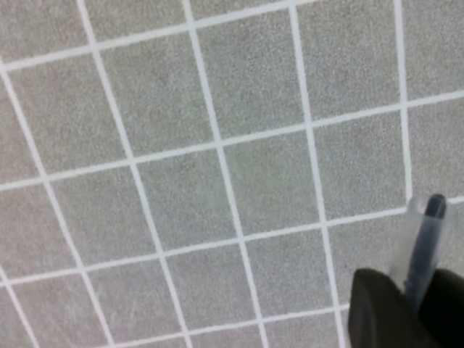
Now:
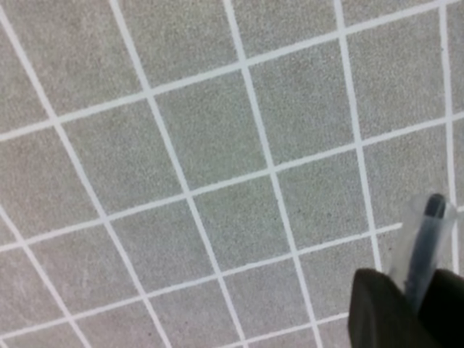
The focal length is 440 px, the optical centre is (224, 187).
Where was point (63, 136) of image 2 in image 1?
[136, 175]
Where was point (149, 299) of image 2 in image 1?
[190, 336]
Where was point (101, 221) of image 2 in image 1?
[157, 256]
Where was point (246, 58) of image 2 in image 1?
[312, 120]
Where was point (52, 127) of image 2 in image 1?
[128, 166]
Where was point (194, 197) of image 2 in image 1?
[246, 242]
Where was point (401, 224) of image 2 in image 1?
hidden
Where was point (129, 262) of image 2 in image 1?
[176, 298]
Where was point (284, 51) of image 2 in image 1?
[347, 117]
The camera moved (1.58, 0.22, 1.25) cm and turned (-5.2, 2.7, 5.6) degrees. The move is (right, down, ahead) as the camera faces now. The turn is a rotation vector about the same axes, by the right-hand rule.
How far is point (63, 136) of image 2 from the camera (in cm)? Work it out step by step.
In image 1: (136, 175)
Lens distortion: small
Corrected for the turn = (136, 175) rotated by (5.2, -2.7, -5.6) degrees = (111, 144)
Shift in x = 111 - 63 = 48 px
Pixels from centre = 111 - 224 = -113 px
Depth = (focal length * move right - pixels from centre * move ahead) / shift = (440 * 1.58 - (-113) * 1.25) / 48 = (695.2 - (-141.25)) / 48 = 836.45 / 48 = 17.4 cm
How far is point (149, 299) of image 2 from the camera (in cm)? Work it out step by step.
In image 1: (190, 336)
Lens distortion: small
Corrected for the turn = (190, 336) rotated by (5.2, -2.7, -5.6) degrees = (183, 297)
Shift in x = 183 - 149 = 34 px
Pixels from centre = 183 - 224 = -41 px
Depth = (focal length * move right - pixels from centre * move ahead) / shift = (440 * 1.58 - (-41) * 1.25) / 34 = (695.2 - (-51.25)) / 34 = 746.45 / 34 = 22.0 cm
